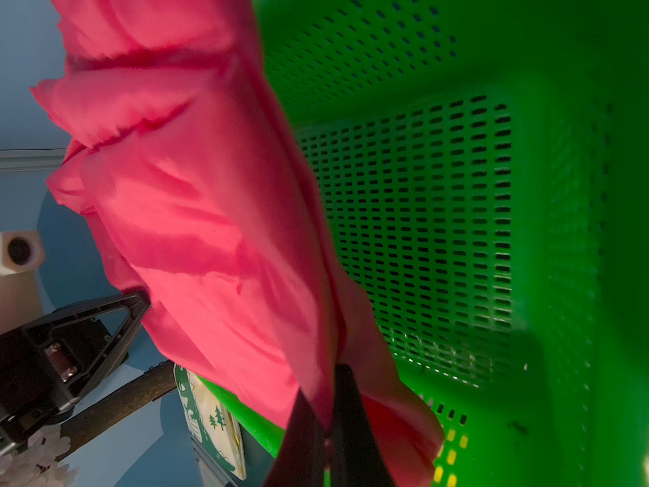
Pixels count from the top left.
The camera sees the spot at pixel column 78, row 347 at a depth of 20 centimeters.
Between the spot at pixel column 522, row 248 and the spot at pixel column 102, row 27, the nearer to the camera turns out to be the spot at pixel column 102, row 27.
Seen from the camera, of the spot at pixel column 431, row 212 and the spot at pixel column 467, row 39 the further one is the spot at pixel column 431, row 212.
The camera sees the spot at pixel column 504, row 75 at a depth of 14 centimeters.
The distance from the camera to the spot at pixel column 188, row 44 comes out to 6 centimeters.
